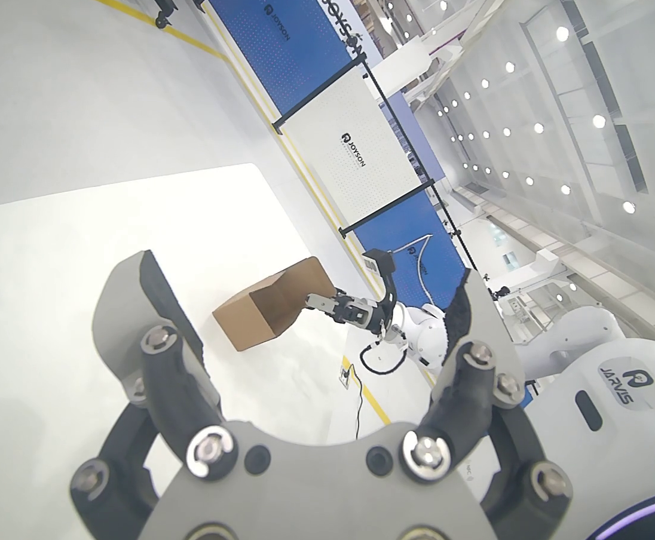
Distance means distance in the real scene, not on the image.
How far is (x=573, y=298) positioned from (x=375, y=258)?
657.7cm

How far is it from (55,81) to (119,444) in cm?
164.1

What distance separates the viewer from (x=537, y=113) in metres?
4.91

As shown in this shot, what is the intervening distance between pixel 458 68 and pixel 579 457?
24.455 ft

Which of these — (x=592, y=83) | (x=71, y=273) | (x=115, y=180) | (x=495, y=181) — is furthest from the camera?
(x=495, y=181)

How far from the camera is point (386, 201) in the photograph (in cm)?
318.6

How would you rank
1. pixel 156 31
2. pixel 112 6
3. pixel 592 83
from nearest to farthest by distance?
1. pixel 112 6
2. pixel 156 31
3. pixel 592 83

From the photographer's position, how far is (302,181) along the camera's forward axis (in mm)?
3141

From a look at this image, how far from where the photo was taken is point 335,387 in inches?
27.78

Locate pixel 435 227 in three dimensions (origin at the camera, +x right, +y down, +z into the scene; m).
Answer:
(1.195, -0.464, 3.147)

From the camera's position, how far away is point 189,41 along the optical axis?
7.330 feet

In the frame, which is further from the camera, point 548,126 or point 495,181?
point 495,181

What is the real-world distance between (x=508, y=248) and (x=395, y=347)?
653.8 cm

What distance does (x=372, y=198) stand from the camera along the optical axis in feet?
10.56

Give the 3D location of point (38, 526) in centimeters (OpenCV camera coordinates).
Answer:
(-21.9, 19.6, 18.7)

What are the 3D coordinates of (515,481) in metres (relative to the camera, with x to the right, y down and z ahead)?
(0.045, 0.050, 0.066)

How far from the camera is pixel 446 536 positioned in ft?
0.15

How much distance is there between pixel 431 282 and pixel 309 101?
2455 mm

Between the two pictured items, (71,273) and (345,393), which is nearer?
(71,273)

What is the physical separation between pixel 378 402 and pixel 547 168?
19.214 feet

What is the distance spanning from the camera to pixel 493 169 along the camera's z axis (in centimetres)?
640.7

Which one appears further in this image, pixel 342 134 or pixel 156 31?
pixel 342 134

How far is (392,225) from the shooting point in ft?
10.75
